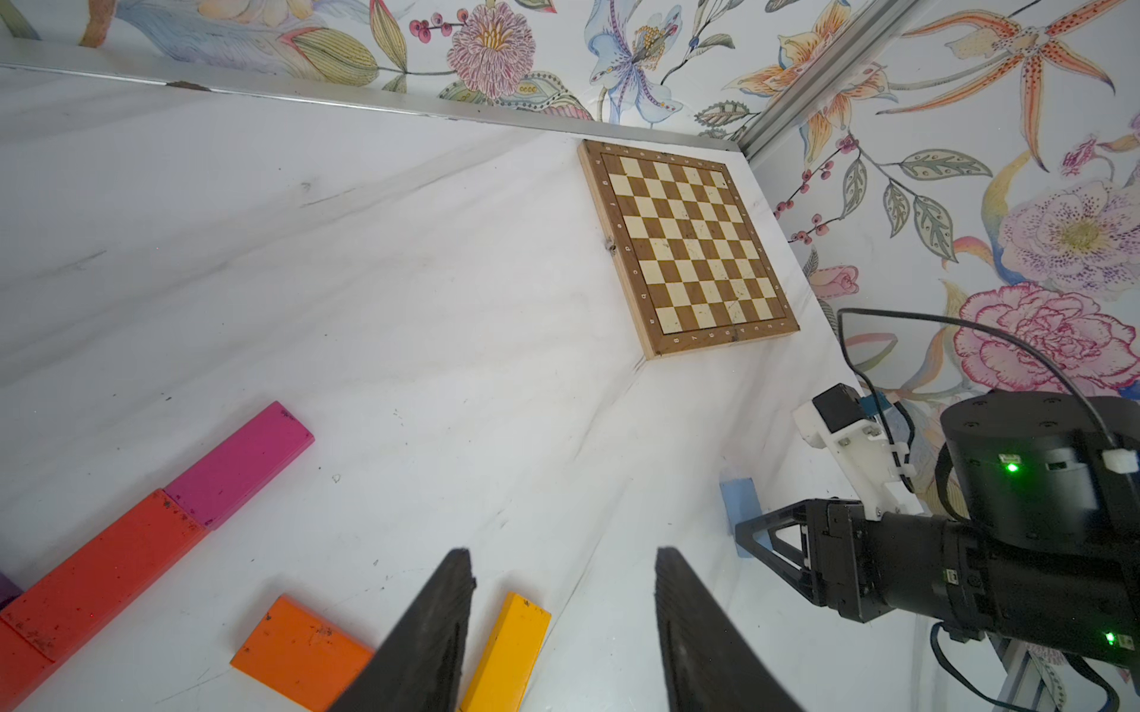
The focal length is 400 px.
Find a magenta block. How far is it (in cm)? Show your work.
Location: (255, 453)
Opposite edges: (221, 444), (260, 488)
Size in the image = √((260 - 221)² + (488 - 444)²) = 59 px
Physical size ≈ 3.0 cm
Distance = focal length × physical size / size in the image = 400 × 3.0 / 59 = 20.3 cm
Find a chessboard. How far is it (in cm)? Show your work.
Location: (694, 270)
Opposite edges: (656, 152), (722, 343)
Size in the image = √((722 - 656)² + (343 - 152)²) = 202 px
Physical size ≈ 23.6 cm
Distance = focal length × physical size / size in the image = 400 × 23.6 / 202 = 46.7 cm
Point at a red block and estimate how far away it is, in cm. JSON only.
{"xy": [152, 550], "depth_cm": 18.6}
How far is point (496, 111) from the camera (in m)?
0.438
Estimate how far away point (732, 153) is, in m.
0.606
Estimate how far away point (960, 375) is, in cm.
51.4
